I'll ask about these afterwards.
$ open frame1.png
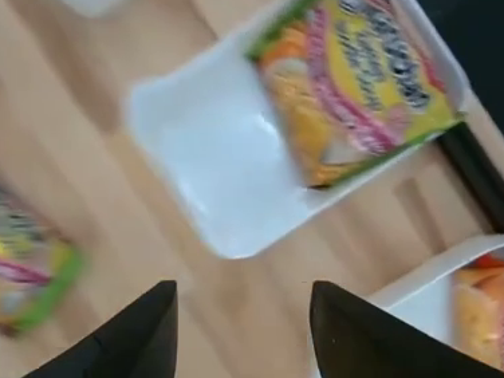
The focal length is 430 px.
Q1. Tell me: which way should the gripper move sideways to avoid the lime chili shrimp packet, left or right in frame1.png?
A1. left

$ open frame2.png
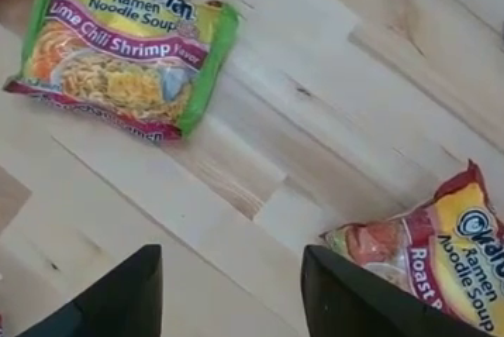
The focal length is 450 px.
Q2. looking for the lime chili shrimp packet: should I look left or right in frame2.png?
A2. left

